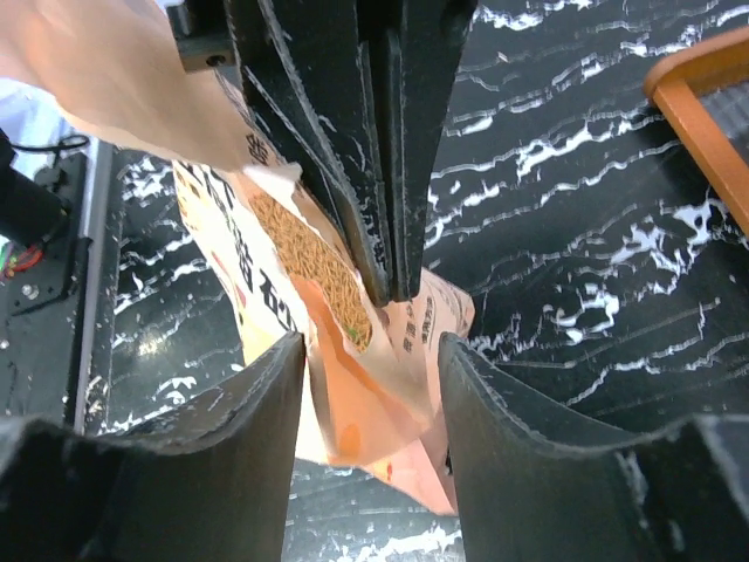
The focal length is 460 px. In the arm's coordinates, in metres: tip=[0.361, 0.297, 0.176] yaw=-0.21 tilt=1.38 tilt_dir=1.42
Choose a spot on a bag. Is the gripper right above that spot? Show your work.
Bag: at (102, 55)
Spot straight below the gripper: (373, 345)
Offset right in the image ~ -0.040 m
Offset up in the image ~ 0.044 m
Image right, in the arm's axes = (cos(yaw), sin(yaw)) = (cos(-0.21), sin(-0.21)) = (0.978, -0.208)
Image up, in the arm's axes = (-sin(yaw), cos(yaw)) = (0.208, 0.978)
Move = offset right * image right + offset up * image up = -0.040 * (0.978, -0.208) + 0.044 * (0.208, 0.978) = (-0.030, 0.051) m
Goal = tip + move = (0.361, 0.297) + (-0.030, 0.051) = (0.331, 0.348) m
Distance to move = sqrt((-0.030)**2 + 0.051**2) = 0.059 m
Lined up (within 0.02 m)? 0.059 >= 0.02, so no
